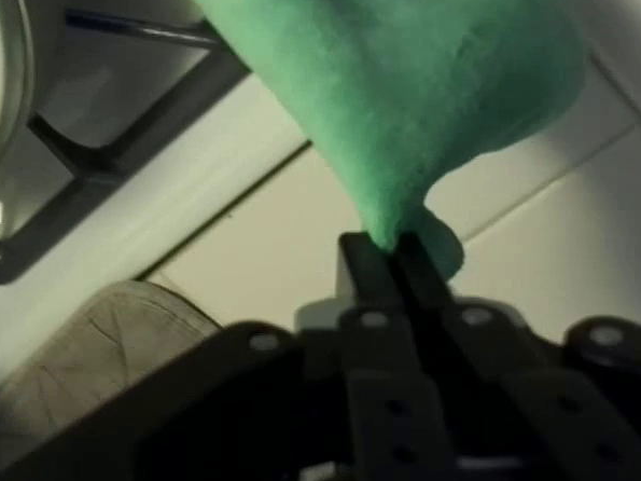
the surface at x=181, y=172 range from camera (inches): 15.4
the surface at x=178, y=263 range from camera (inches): 16.2
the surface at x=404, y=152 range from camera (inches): 6.3
